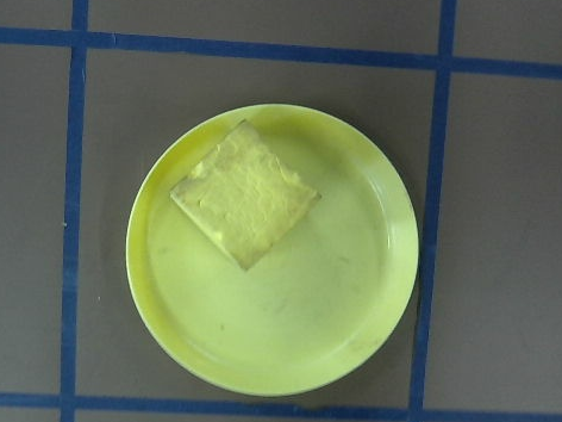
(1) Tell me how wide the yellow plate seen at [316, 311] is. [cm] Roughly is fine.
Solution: roughly 18 cm
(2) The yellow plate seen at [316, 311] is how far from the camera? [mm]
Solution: I'd estimate 362 mm.
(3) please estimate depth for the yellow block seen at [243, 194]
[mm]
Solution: It's about 332 mm away.
